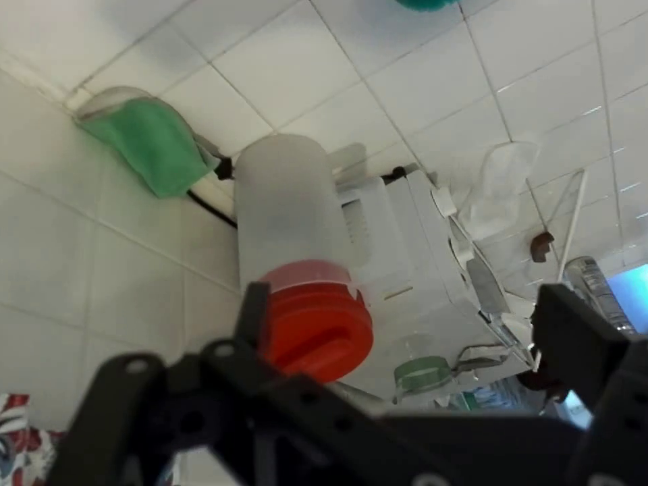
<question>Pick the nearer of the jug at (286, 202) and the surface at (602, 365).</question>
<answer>surface at (602, 365)</answer>
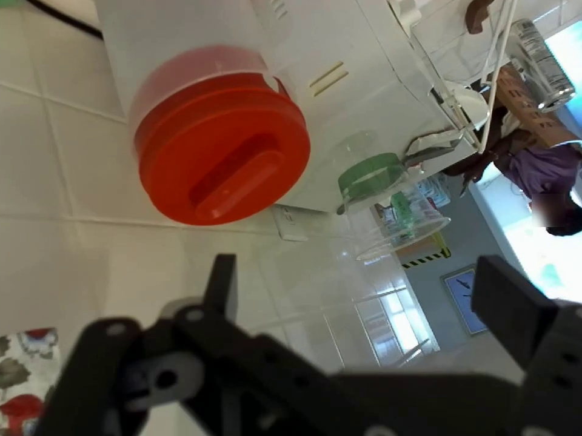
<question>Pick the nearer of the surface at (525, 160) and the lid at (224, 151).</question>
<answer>lid at (224, 151)</answer>
